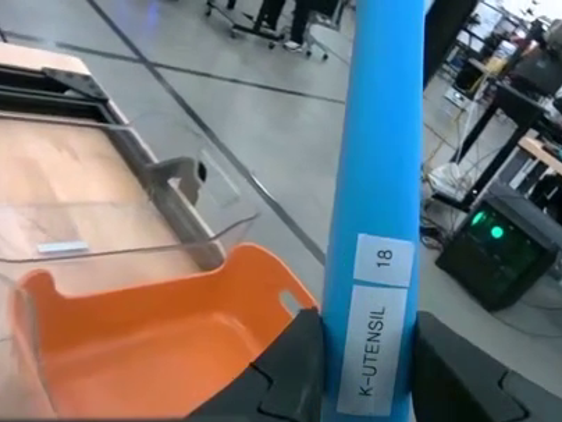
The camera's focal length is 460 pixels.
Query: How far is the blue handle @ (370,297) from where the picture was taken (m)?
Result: 0.095 meters
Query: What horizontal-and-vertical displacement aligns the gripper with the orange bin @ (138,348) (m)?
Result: 0.154 meters to the left and 0.138 meters down
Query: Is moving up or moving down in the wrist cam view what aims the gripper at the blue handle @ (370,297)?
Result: up
